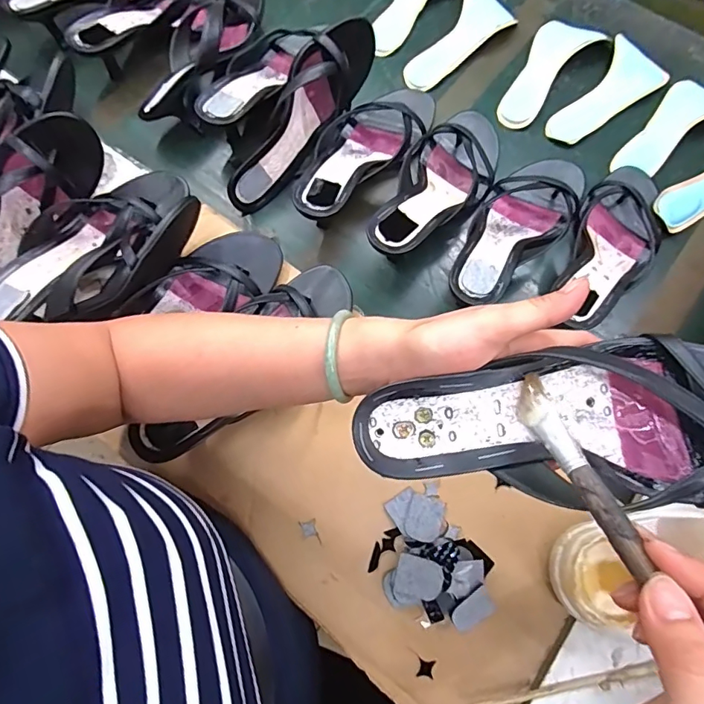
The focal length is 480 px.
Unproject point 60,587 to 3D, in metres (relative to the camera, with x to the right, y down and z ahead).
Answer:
(-0.116, 0.094, 0.190)

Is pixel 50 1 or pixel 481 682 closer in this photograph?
pixel 481 682

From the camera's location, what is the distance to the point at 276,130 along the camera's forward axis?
1.696 feet

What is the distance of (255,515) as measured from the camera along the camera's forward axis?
432 mm

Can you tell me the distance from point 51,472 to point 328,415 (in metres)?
0.26

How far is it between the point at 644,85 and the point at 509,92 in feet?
0.56

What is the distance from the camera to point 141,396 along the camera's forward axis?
1.074ft

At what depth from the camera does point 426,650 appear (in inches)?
15.88

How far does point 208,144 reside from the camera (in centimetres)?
58.2

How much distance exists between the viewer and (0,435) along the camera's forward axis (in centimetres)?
19.6

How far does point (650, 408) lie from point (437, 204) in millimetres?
332

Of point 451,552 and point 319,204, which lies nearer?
point 451,552

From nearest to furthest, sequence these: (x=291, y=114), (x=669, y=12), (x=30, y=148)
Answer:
(x=30, y=148), (x=291, y=114), (x=669, y=12)

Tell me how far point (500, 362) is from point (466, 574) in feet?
0.74

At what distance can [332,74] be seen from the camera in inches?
19.94

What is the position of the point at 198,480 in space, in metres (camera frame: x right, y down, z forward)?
(-0.141, 0.118, 0.440)

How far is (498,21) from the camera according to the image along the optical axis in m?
0.61

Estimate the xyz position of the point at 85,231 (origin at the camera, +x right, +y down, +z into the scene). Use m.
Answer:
(-0.281, -0.128, 0.504)

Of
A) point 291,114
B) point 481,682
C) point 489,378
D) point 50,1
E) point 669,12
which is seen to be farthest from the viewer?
point 669,12

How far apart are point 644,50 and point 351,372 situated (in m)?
0.65

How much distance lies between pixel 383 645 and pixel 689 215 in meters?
0.56

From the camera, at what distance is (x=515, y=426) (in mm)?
272
